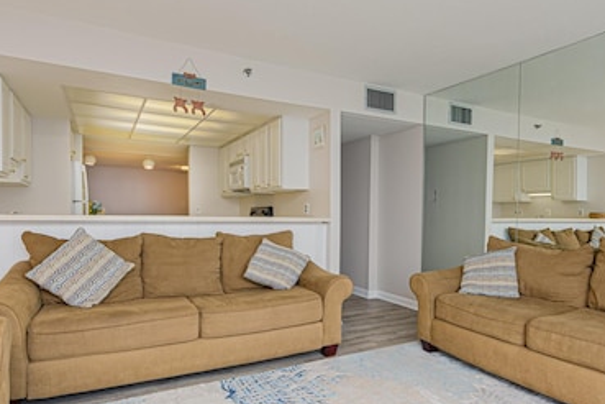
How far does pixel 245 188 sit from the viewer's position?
602cm

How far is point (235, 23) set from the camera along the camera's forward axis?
3.33 meters

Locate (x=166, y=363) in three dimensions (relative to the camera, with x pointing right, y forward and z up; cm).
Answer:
(-85, 274, -103)

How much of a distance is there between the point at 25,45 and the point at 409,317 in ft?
13.3

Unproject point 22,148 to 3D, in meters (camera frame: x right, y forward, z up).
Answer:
(-2.73, 4.52, 0.51)

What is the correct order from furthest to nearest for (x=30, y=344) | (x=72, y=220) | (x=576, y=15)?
(x=72, y=220)
(x=576, y=15)
(x=30, y=344)

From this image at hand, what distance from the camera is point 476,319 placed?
2843mm

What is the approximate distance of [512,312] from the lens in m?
2.66

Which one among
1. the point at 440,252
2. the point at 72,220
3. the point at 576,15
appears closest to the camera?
the point at 576,15

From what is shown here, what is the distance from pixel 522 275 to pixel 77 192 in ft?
17.8

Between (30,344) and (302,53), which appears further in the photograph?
(302,53)

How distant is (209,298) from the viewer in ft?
10.6

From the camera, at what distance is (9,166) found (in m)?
3.91

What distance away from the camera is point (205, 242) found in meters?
3.58

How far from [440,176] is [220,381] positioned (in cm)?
325

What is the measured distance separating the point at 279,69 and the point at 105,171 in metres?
7.01

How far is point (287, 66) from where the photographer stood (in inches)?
165

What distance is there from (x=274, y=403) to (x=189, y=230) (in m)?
2.03

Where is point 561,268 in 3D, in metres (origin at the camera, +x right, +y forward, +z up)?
(1.89, 2.93, -0.49)

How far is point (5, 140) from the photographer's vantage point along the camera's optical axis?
3750 mm

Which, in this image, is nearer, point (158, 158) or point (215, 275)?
point (215, 275)

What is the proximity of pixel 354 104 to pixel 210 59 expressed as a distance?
1.53 metres

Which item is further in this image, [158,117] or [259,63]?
[158,117]
